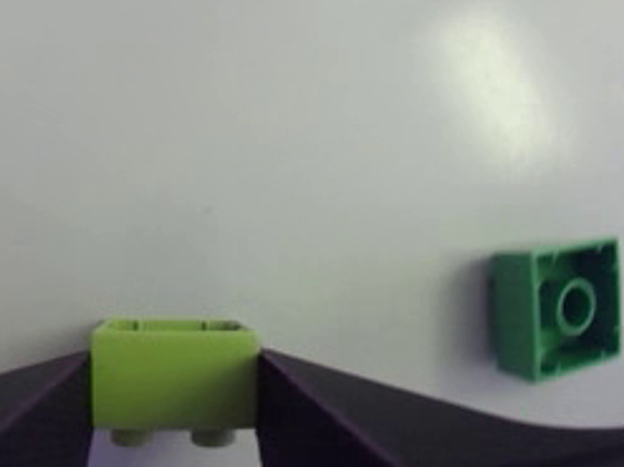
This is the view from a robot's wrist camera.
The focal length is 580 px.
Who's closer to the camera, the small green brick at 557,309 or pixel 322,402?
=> pixel 322,402
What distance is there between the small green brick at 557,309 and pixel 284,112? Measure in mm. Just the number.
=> 84
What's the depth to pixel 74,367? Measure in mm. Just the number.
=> 88
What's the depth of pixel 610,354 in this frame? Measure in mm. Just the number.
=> 135
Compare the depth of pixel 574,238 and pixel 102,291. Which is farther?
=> pixel 574,238
